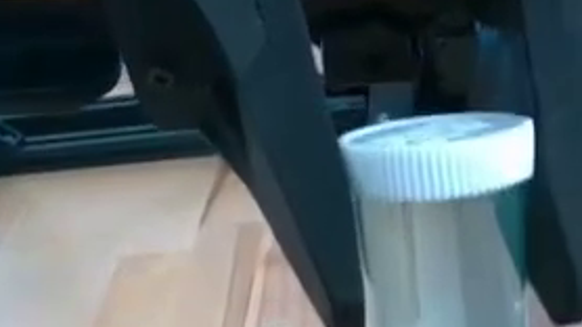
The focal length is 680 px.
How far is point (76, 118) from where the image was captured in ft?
1.837

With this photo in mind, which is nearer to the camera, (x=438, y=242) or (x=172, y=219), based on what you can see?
(x=438, y=242)

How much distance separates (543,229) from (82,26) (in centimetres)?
9.5

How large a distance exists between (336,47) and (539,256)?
61 millimetres

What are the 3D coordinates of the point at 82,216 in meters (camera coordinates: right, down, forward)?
(-0.137, 0.037, 0.477)

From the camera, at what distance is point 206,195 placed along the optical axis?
0.471 meters

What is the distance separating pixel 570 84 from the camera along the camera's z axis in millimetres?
93

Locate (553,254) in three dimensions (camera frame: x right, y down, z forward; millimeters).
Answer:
(37, 13, 91)

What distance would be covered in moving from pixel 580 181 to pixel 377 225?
29 millimetres

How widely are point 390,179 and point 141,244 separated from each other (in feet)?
1.208

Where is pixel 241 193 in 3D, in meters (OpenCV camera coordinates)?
(-0.031, 0.021, 0.462)

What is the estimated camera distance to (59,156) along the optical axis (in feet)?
1.740

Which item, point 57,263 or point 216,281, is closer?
point 216,281

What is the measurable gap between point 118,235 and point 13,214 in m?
0.092

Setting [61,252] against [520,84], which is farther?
[61,252]

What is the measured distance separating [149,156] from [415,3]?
409 mm

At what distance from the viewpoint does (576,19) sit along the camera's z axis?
0.097 metres

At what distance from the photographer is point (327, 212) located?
9.3cm

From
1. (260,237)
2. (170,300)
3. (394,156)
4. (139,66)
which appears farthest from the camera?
(260,237)

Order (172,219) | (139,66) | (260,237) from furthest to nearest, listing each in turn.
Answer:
(172,219) > (260,237) > (139,66)

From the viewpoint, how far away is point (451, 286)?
92 mm

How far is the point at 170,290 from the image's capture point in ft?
1.304

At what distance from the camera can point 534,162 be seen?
0.304 feet
